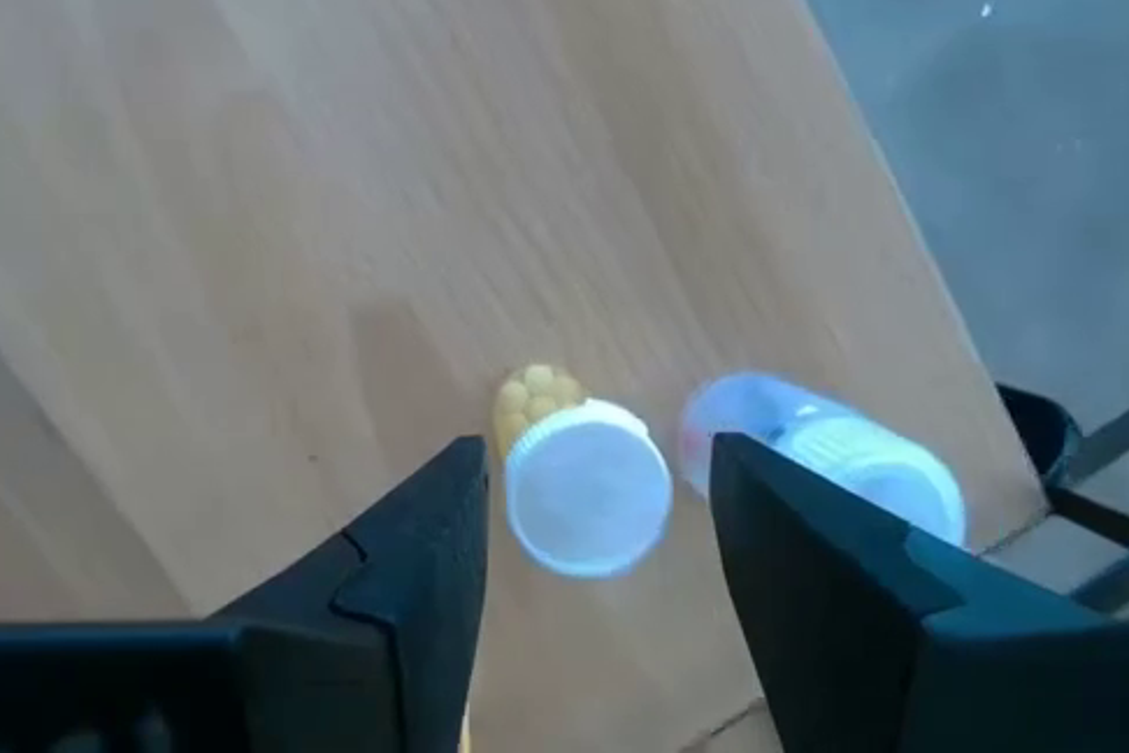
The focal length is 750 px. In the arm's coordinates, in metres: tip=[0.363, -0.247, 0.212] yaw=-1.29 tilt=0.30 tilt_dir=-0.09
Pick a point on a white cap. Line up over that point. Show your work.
White cap: pixel (588, 489)
Spot straight below the gripper: (603, 453)
Offset right in the picture ≈ -0.002 m
Offset up in the picture ≈ -0.006 m
Picture right, in the arm's axes = (cos(yaw), sin(yaw)) = (cos(-1.29), sin(-1.29)) = (0.277, -0.961)
Picture up, in the arm's axes = (-sin(yaw), cos(yaw)) = (0.961, 0.277)
Move = offset right × picture right + offset up × picture up = -0.002 × (0.277, -0.961) + (-0.006) × (0.961, 0.277) = (-0.006, 0.000) m
Target = tip + move = (0.363, -0.247) + (-0.006, 0.000) = (0.357, -0.247) m
Distance to move = √((-0.006)² + 0.000²) = 0.006 m
Lined up to begin with (within 0.02 m)? 0.006 < 0.02, so yes
